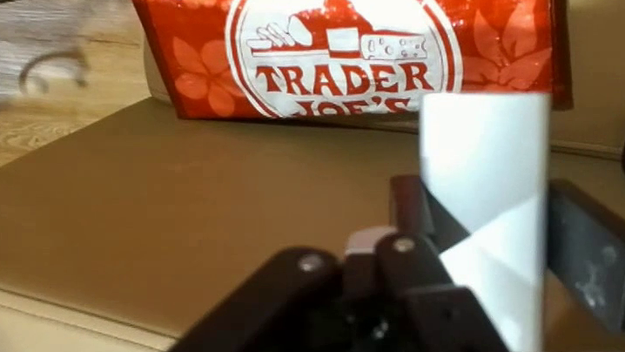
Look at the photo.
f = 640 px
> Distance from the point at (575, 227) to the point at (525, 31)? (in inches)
10.2
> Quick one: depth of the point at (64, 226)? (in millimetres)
366
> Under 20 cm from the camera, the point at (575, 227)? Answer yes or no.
Yes
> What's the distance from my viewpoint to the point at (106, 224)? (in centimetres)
36.7
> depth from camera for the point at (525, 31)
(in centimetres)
37.2
